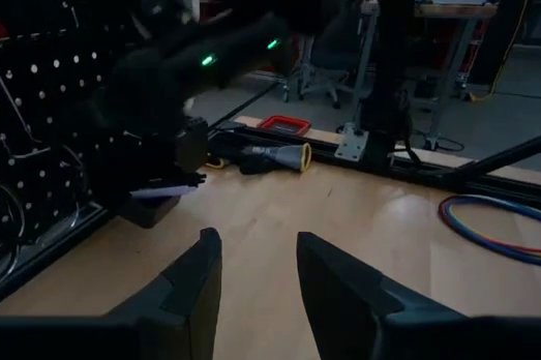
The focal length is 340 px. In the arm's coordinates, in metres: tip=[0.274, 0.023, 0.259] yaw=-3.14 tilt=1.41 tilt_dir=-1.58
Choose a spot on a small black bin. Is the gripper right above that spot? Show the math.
Small black bin: pixel (147, 207)
Going straight down, the gripper lands: below the image
Error right in the image ~ -0.103 m
Error up in the image ~ 0.271 m
Image right, in the arm's axes = (cos(yaw), sin(yaw)) = (cos(-3.14), sin(-3.14)) = (-1.000, -0.002)
Image up, in the arm's axes = (-sin(yaw), cos(yaw)) = (0.002, -1.000)
Move = error right * image right + error up * image up = -0.103 * (-1.000, -0.002) + 0.271 * (0.002, -1.000) = (0.104, -0.271) m
Target = tip + move = (0.274, 0.023) + (0.104, -0.271) = (0.378, -0.248) m
Length of the move = sqrt(0.104**2 + (-0.271)**2) = 0.290 m
Lined up (within 0.02 m)? 0.290 >= 0.02, so no
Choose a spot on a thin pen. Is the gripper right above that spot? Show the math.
Thin pen: pixel (164, 190)
Going straight down, the gripper lands: below the image
Error right in the image ~ -0.085 m
Error up in the image ~ 0.296 m
Image right, in the arm's axes = (cos(yaw), sin(yaw)) = (cos(-3.14), sin(-3.14)) = (-1.000, -0.002)
Image up, in the arm's axes = (-sin(yaw), cos(yaw)) = (0.002, -1.000)
Move = error right * image right + error up * image up = -0.085 * (-1.000, -0.002) + 0.296 * (0.002, -1.000) = (0.086, -0.296) m
Target = tip + move = (0.274, 0.023) + (0.086, -0.296) = (0.360, -0.273) m
Length of the move = sqrt(0.086**2 + (-0.296)**2) = 0.308 m
Lined up (within 0.02 m)? 0.308 >= 0.02, so no
